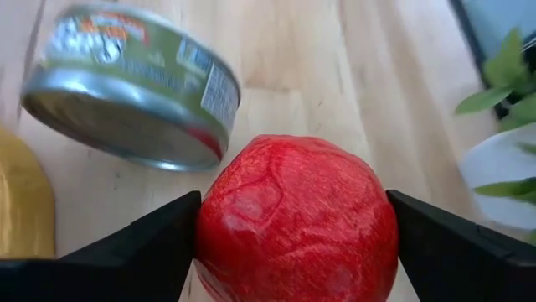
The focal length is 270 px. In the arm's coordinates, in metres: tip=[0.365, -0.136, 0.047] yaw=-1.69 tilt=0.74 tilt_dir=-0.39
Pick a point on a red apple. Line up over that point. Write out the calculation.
Red apple: pixel (298, 222)
Spot straight below the gripper: (295, 201)
Error right in the picture ≈ -0.010 m
Error up in the picture ≈ -0.012 m
Picture right, in the arm's axes = (cos(yaw), sin(yaw)) = (cos(-1.69), sin(-1.69)) = (-0.119, -0.993)
Picture up, in the arm's axes = (-sin(yaw), cos(yaw)) = (0.993, -0.119)
Move = error right * picture right + error up * picture up = -0.010 * (-0.119, -0.993) + (-0.012) * (0.993, -0.119) = (-0.011, 0.011) m
Goal = tip + move = (0.365, -0.136) + (-0.011, 0.011) = (0.354, -0.125) m
Distance to move = sqrt((-0.011)^2 + 0.011^2) = 0.016 m
Lined up before moving (within 0.02 m)? 0.016 < 0.02, so yes
